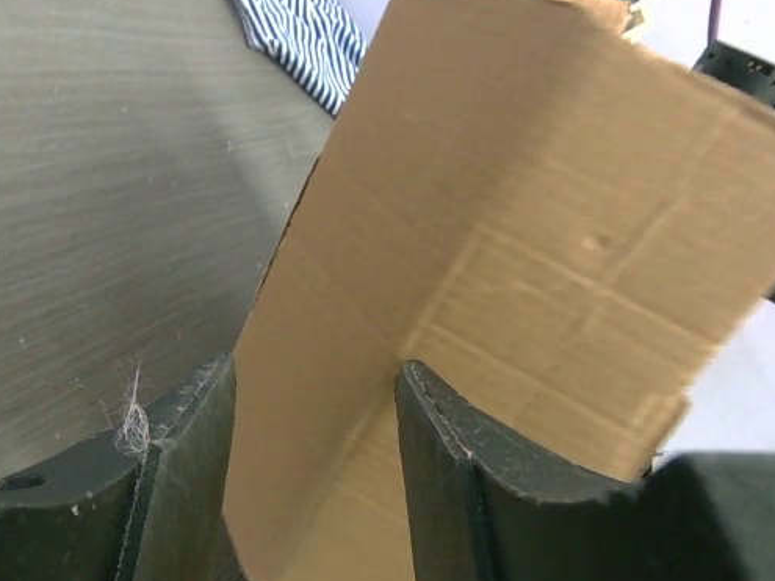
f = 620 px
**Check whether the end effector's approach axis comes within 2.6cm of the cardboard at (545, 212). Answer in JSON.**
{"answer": false}

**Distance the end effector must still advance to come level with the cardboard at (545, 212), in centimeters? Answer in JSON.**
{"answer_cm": 2.6}

